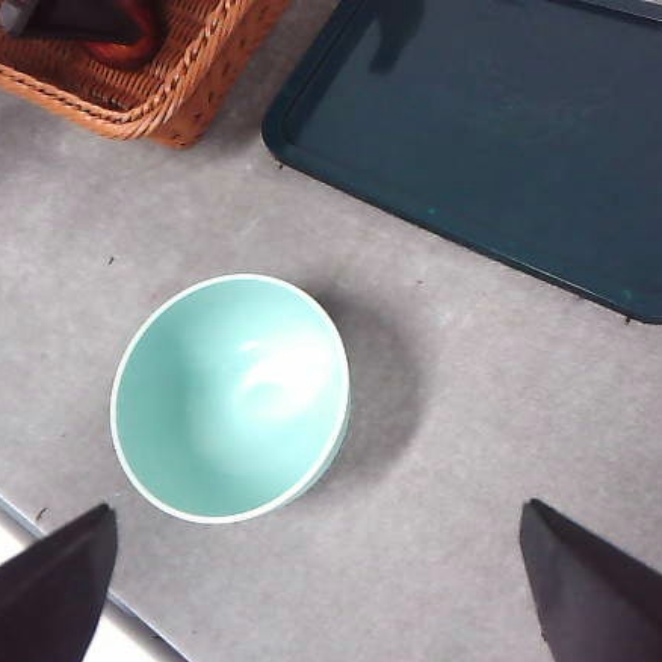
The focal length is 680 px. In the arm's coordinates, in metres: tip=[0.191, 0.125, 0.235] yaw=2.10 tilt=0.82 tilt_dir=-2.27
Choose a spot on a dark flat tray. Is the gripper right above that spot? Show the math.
Dark flat tray: at (550, 145)
Going straight down, the gripper lands at: (473, 595)
Gap right in the image ≈ 0.058 m
Gap up in the image ≈ 0.224 m
Image right, in the arm's axes = (cos(yaw), sin(yaw)) = (cos(2.10), sin(2.10)) = (-0.505, 0.863)
Image up, in the arm's axes = (-sin(yaw), cos(yaw)) = (-0.863, -0.505)
Move = gap right * image right + gap up * image up = 0.058 * (-0.505, 0.863) + 0.224 * (-0.863, -0.505) = (-0.223, -0.063) m
Target = tip + move = (0.191, 0.125) + (-0.223, -0.063) = (-0.032, 0.062) m
Length of the move = sqrt((-0.223)^2 + (-0.063)^2) = 0.232 m
Lined up (within 0.02 m)? 0.232 >= 0.02, so no
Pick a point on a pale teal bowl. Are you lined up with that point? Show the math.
Pale teal bowl: at (232, 396)
Going straight down, the gripper lands at: (473, 595)
Gap right in the image ≈ -0.121 m
Gap up in the image ≈ 0.103 m
Image right, in the arm's axes = (cos(yaw), sin(yaw)) = (cos(2.10), sin(2.10)) = (-0.505, 0.863)
Image up, in the arm's axes = (-sin(yaw), cos(yaw)) = (-0.863, -0.505)
Move = gap right * image right + gap up * image up = -0.121 * (-0.505, 0.863) + 0.103 * (-0.863, -0.505) = (-0.028, -0.156) m
Target = tip + move = (0.191, 0.125) + (-0.028, -0.156) = (0.163, -0.031) m
Length of the move = sqrt((-0.028)^2 + (-0.156)^2) = 0.158 m
Lined up (within 0.02 m)? 0.158 >= 0.02, so no
